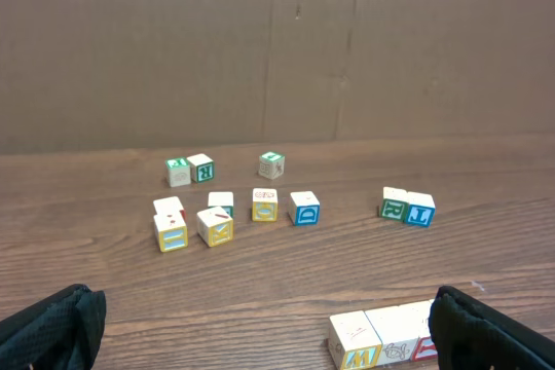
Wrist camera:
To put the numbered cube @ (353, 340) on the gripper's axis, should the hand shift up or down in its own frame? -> down
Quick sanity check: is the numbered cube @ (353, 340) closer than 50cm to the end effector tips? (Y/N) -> Y
